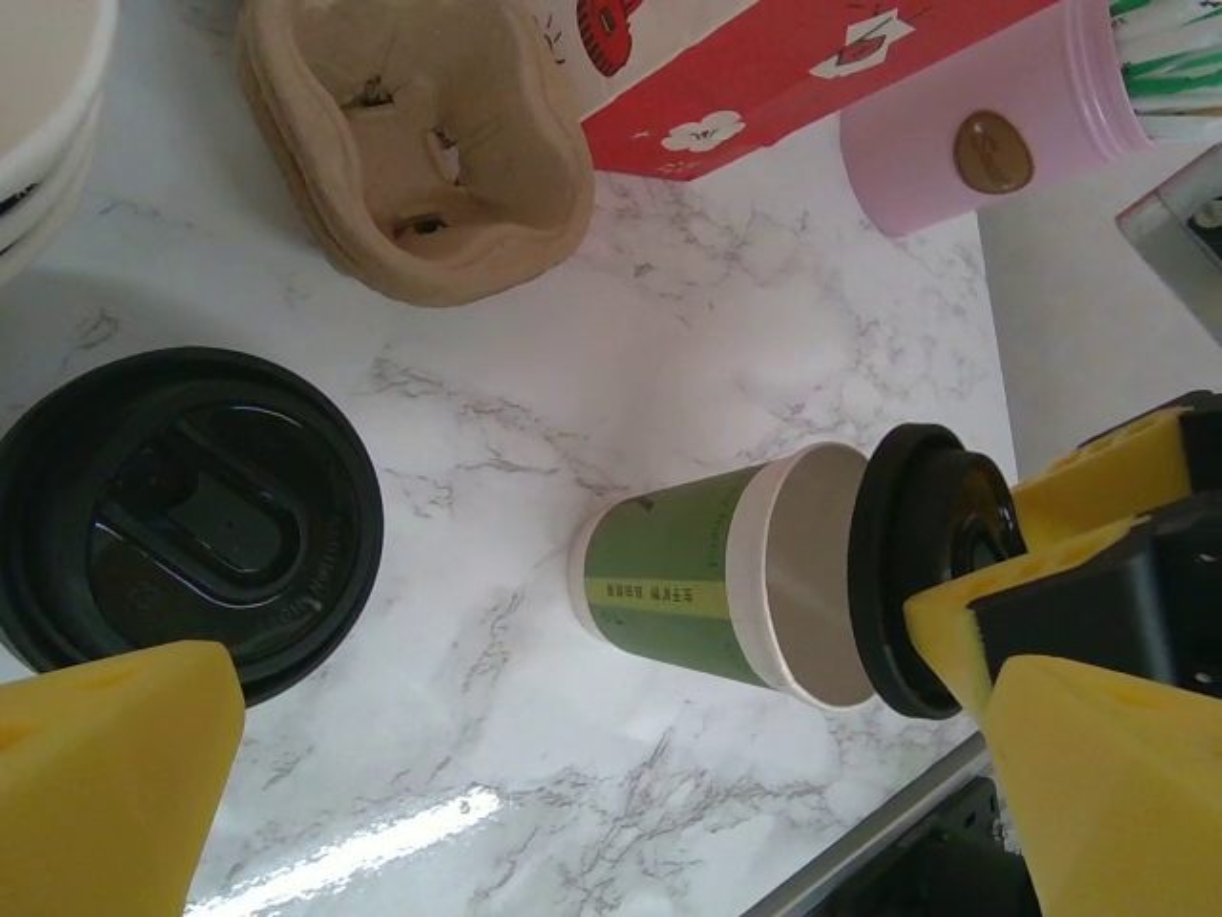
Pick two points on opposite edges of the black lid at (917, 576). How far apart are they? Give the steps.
Actual span ≈ 7.3 cm
Endpoints: (872, 685), (969, 452)
Span in the image = √((969 − 872)² + (685 − 452)²) = 252 px
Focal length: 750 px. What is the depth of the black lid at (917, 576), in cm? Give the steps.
Depth = focal length × actual span ÷ span in the image = 750 × 7.3 ÷ 252 = 21.7 cm
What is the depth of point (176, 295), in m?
0.224
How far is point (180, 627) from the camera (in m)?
0.163
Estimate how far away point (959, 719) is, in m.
0.512
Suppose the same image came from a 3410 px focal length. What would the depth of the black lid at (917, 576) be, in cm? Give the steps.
Depth = focal length × actual span ÷ span in the image = 3410 × 7.3 ÷ 252 = 98.8 cm
